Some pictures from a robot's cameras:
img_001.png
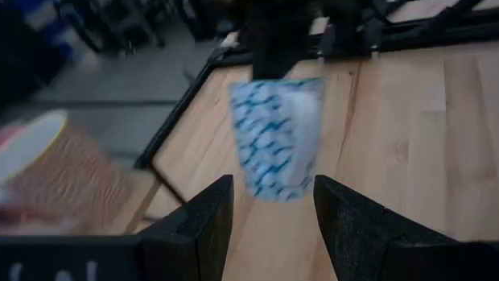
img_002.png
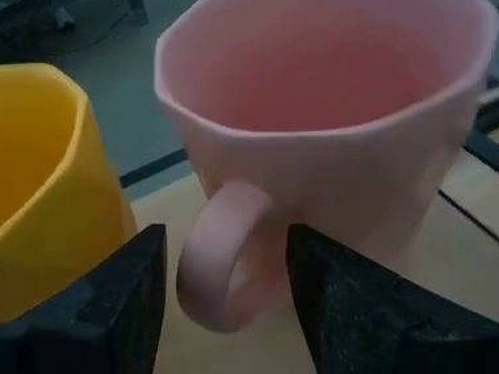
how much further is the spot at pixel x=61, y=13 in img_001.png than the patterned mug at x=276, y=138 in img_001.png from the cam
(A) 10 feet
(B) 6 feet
(A) 10 feet
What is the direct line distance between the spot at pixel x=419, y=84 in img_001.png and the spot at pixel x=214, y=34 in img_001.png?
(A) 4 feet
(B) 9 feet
(B) 9 feet
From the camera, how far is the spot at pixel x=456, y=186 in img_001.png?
1 foot.
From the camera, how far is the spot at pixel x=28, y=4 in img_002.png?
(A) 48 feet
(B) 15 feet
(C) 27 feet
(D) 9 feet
(D) 9 feet
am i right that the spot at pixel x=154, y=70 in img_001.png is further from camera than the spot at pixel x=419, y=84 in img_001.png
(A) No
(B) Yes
(B) Yes
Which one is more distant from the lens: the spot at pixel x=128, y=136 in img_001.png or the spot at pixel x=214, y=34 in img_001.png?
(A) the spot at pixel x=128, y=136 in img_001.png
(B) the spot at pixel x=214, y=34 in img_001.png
(B) the spot at pixel x=214, y=34 in img_001.png
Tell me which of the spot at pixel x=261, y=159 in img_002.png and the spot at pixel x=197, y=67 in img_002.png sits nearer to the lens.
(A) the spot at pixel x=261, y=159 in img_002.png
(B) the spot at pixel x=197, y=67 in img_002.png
(A) the spot at pixel x=261, y=159 in img_002.png
